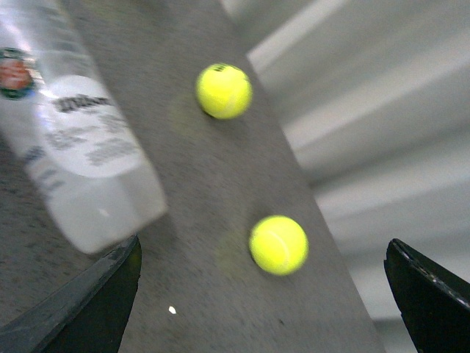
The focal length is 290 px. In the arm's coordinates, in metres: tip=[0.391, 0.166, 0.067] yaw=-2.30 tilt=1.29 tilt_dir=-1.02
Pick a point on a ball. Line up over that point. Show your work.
Ball: at (224, 92)
Where the gripper would land: (65, 319)
Error right in the picture ≈ 0.073 m
Error up in the picture ≈ 0.257 m
Picture right, in the arm's axes = (cos(yaw), sin(yaw)) = (cos(-2.30), sin(-2.30)) = (-0.666, -0.746)
Picture up, in the arm's axes = (-sin(yaw), cos(yaw)) = (0.746, -0.666)
Move = error right * picture right + error up * picture up = 0.073 * (-0.666, -0.746) + 0.257 * (0.746, -0.666) = (0.143, -0.226) m
Target = tip + move = (0.391, 0.166) + (0.143, -0.226) = (0.534, -0.060) m
Length of the move = sqrt(0.143^2 + (-0.226)^2) = 0.267 m
Lined up before moving (within 0.02 m)? 0.267 >= 0.02, so no
